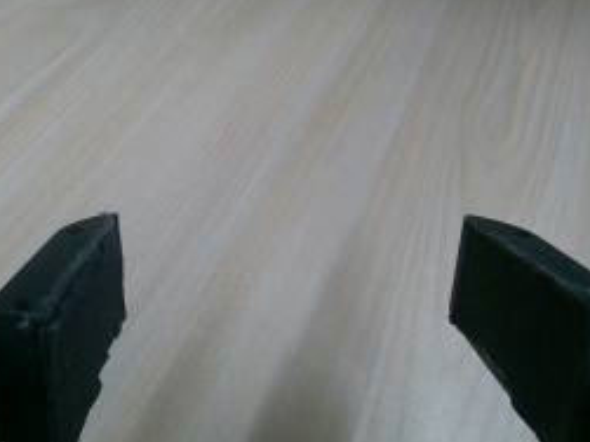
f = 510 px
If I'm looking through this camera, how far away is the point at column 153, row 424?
0.120 m

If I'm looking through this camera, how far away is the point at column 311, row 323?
0.143 m

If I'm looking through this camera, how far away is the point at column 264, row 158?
0.173 m

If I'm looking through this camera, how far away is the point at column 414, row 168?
0.183 m

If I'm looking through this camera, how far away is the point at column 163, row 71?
0.187 m

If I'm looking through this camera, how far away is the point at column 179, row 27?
0.203 m

